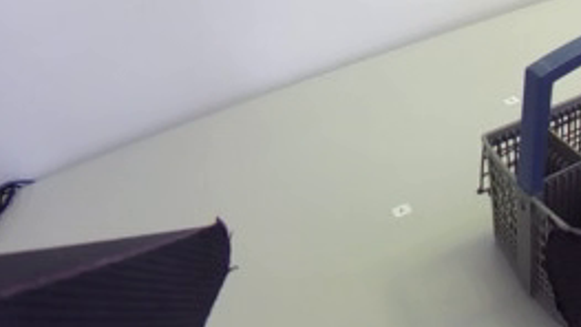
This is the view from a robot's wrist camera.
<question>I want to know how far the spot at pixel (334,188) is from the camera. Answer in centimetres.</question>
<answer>57.1</answer>
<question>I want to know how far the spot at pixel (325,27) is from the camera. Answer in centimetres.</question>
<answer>79.5</answer>
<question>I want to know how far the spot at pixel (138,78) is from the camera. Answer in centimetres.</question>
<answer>77.1</answer>
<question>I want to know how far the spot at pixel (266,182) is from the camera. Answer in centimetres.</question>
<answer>61.8</answer>
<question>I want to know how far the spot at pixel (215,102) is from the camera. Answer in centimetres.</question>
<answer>82.2</answer>
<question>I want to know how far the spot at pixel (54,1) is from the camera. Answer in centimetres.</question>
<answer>67.5</answer>
